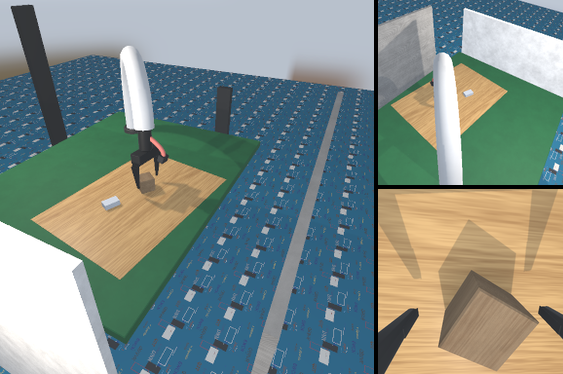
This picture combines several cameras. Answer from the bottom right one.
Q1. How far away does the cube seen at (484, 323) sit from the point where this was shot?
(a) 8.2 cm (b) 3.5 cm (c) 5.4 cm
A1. (a) 8.2 cm

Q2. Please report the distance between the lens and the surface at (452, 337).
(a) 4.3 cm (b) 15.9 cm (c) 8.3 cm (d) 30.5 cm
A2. (c) 8.3 cm

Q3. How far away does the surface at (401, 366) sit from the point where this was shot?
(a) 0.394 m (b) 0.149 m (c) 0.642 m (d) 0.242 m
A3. (b) 0.149 m

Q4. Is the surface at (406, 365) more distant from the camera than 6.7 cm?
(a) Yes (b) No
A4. (a) Yes

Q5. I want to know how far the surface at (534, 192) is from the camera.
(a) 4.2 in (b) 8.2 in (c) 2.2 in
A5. (a) 4.2 in

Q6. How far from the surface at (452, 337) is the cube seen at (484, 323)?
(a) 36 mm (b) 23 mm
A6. (b) 23 mm

